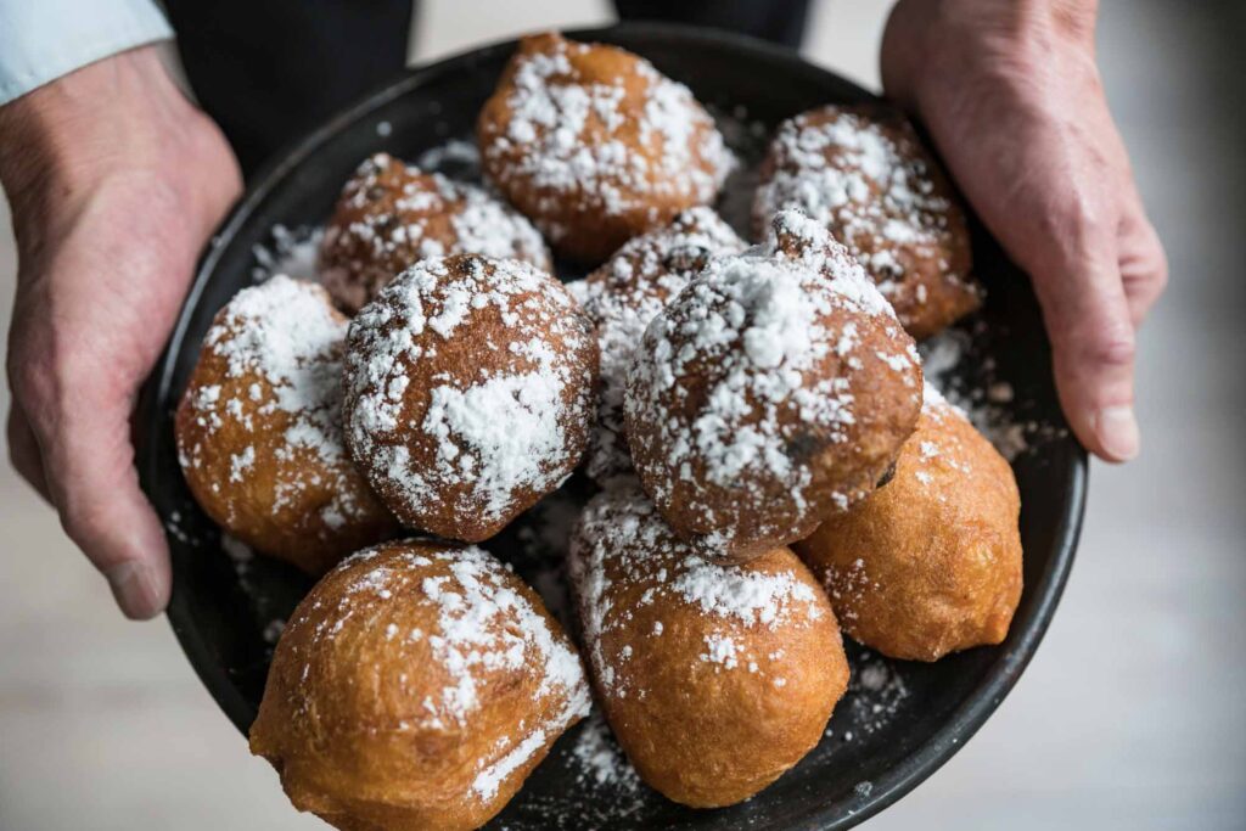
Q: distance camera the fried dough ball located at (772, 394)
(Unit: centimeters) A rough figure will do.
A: around 35 centimeters
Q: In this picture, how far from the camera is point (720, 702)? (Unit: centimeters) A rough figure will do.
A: around 38 centimeters
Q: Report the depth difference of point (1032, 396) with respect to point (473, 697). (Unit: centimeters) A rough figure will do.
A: around 8 centimeters
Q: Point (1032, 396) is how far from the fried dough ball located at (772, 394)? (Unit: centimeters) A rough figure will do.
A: around 13 centimeters
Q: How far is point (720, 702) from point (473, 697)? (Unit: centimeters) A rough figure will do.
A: around 6 centimeters
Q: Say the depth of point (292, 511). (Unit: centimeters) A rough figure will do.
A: around 41 centimeters
